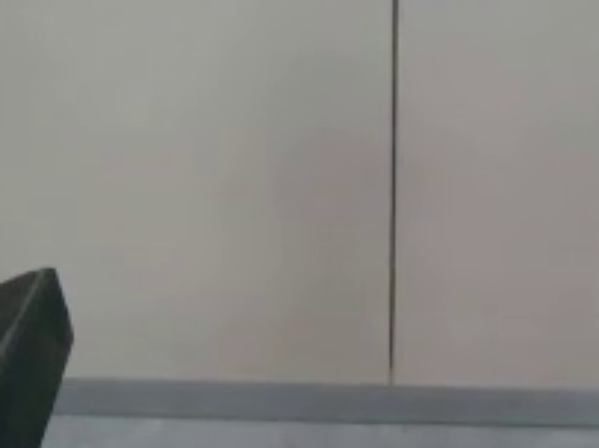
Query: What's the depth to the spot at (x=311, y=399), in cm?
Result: The spot at (x=311, y=399) sits about 96.8 centimetres away.
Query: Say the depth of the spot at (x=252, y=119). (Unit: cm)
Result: About 71.2 centimetres.
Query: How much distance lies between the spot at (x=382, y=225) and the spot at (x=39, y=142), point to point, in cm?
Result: Around 26.9 centimetres.
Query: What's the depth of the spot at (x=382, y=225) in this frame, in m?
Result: Roughly 0.765 metres.
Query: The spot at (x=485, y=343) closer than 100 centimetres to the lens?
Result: yes
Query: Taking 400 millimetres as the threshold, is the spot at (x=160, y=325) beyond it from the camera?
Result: yes
